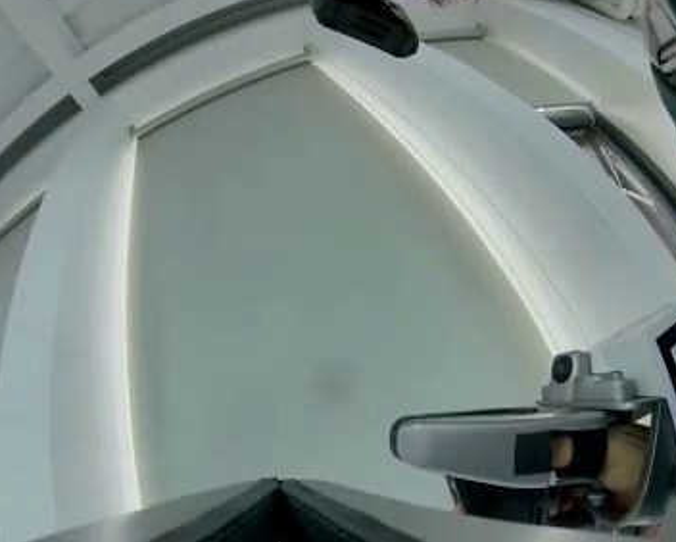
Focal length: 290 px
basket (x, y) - Can't see any basket
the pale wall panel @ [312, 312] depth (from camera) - 48.5 centimeters
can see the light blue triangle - No
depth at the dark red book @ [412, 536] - Not visible
